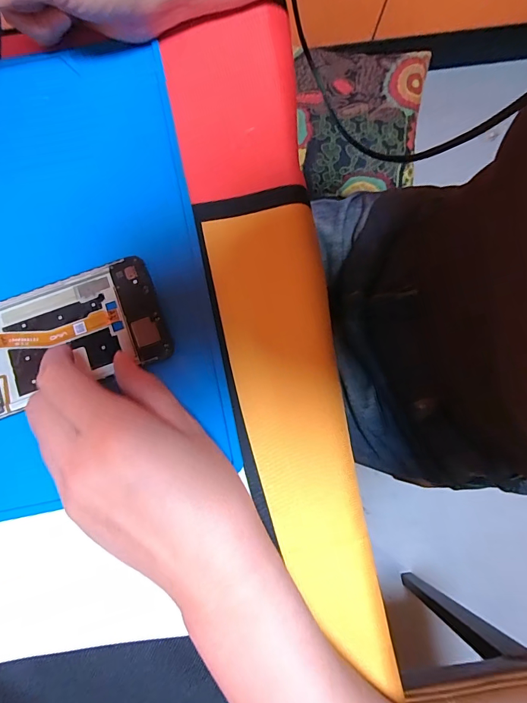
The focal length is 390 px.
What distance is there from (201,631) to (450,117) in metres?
1.643

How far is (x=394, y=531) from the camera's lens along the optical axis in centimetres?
102.5

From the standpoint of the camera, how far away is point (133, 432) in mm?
161

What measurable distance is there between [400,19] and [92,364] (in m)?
1.368

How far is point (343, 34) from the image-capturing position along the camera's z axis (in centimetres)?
111.7

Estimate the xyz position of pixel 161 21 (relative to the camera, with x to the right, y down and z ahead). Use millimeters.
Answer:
(-74, -232, 272)

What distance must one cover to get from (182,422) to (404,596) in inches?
39.49

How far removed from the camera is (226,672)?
0.162 m

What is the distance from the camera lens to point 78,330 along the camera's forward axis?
0.231 meters

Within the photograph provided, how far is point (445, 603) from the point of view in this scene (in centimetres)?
76.6

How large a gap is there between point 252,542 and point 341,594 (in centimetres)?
8.1

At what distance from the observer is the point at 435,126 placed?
1.403 m

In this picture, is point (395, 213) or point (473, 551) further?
point (473, 551)

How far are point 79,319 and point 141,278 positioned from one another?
0.046 metres

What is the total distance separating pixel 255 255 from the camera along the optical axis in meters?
0.260

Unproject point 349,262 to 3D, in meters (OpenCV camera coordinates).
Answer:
(0.098, -0.105, 0.483)

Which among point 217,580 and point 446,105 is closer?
point 217,580

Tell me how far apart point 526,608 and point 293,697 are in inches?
46.16

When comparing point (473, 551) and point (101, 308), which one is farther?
point (473, 551)

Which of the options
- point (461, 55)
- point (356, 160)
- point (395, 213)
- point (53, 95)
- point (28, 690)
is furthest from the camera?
point (461, 55)

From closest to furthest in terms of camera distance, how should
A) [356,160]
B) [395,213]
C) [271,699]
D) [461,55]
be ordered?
1. [271,699]
2. [395,213]
3. [356,160]
4. [461,55]

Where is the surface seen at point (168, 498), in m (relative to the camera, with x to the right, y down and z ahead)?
(-0.041, 0.063, 0.160)

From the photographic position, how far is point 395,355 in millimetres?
406
